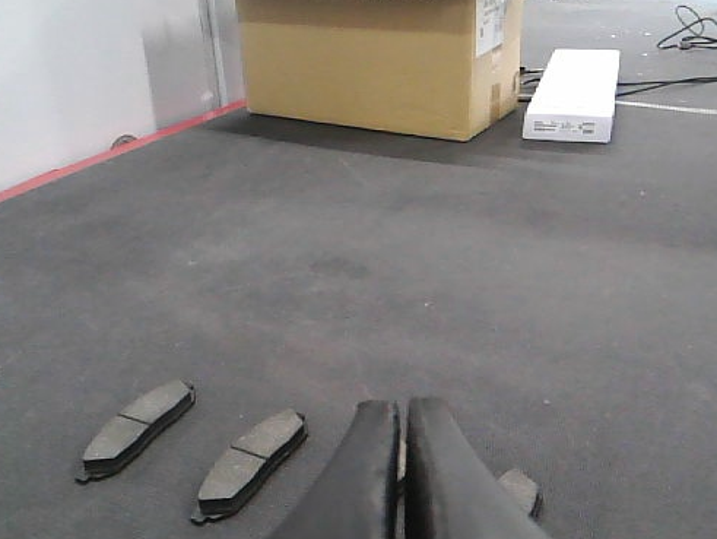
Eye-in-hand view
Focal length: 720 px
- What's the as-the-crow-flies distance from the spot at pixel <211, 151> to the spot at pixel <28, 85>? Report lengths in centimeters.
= 27.3
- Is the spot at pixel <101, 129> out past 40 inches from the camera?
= Yes.
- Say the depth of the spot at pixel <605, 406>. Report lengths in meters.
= 0.550
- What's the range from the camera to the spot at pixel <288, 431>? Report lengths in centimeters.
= 52.8
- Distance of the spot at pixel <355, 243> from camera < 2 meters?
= Yes.
